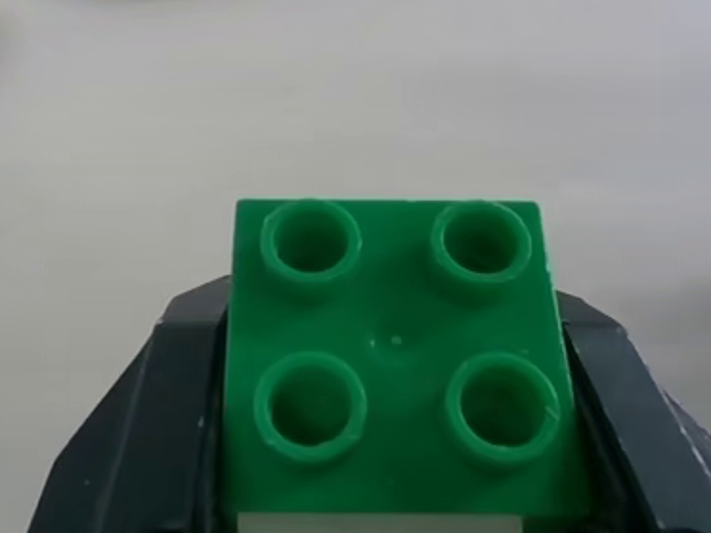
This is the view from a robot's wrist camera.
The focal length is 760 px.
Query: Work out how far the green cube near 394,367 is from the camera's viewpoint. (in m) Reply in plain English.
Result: In camera coordinates, the green cube near 394,367 has a depth of 0.072 meters.
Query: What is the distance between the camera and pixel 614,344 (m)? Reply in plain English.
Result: From the viewpoint of this photo, pixel 614,344 is 0.078 meters away.
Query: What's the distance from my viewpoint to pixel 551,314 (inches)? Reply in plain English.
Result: Pixel 551,314 is at a depth of 3.0 inches.
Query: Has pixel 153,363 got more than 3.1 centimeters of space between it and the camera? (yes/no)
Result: Yes
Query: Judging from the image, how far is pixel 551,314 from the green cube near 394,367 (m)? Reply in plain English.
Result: The segment joining pixel 551,314 and the green cube near 394,367 has a length of 0.017 meters.
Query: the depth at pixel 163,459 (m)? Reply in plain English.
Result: Along the camera's viewing axis, pixel 163,459 is 0.062 meters out.
